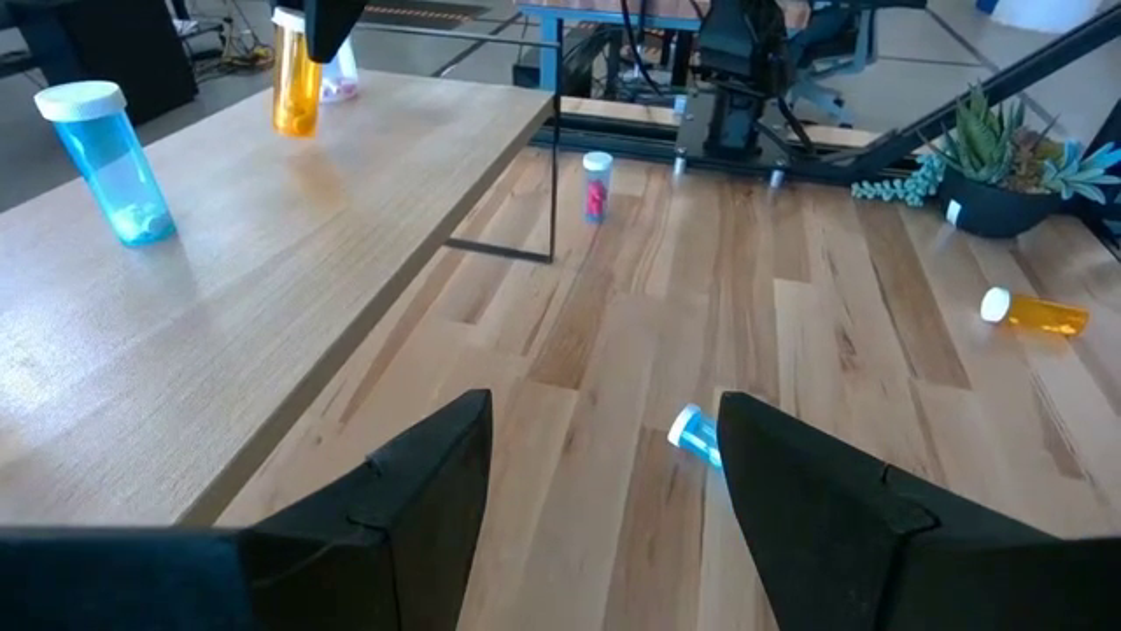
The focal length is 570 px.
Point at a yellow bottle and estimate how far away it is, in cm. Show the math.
Pixel: (298, 72)
Opposite edges: (274, 71), (321, 71)
Size in pixels = 321 - 274 = 47 px
True size ≈ 2.4 cm
Depth = focal length * true size / size in pixels = 570 * 2.4 / 47 = 29.1 cm
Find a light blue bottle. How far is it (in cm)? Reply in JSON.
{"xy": [79, 106], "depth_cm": 20.7}
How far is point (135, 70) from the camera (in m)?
2.620
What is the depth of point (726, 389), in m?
0.388
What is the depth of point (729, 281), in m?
0.489
